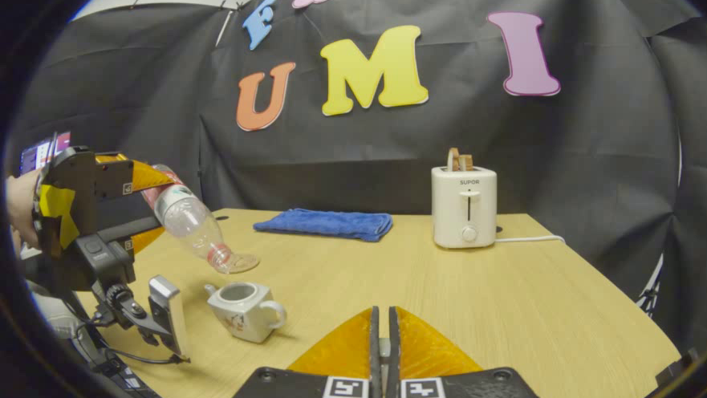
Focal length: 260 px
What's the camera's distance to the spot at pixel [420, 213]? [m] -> That's 0.72 meters.
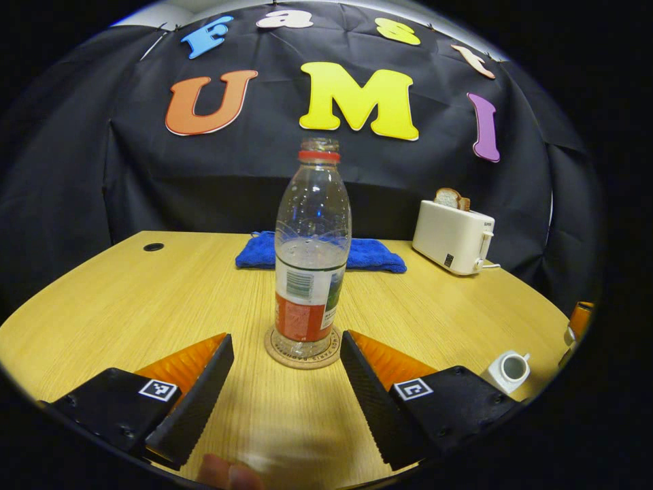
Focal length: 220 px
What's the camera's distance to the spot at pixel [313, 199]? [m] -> That's 0.14 meters.
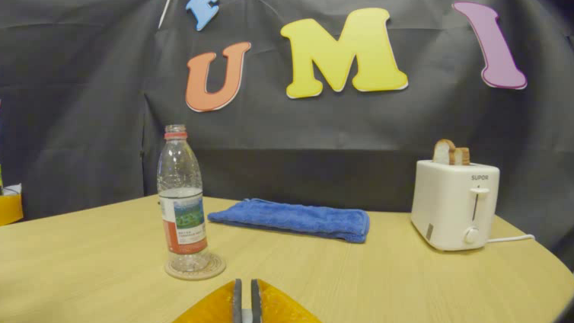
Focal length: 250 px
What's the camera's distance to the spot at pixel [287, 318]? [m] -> That's 0.09 meters.
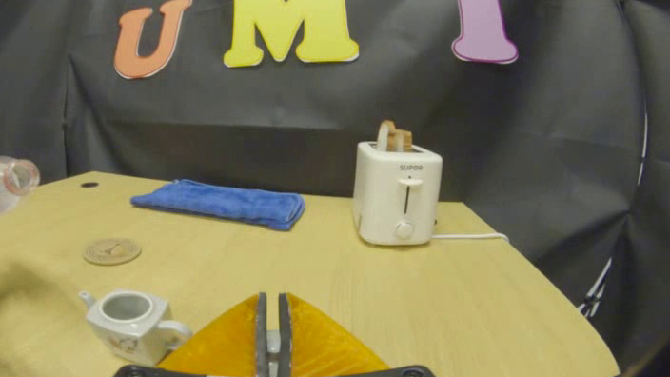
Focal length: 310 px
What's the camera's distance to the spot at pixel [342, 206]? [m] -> That's 0.68 meters.
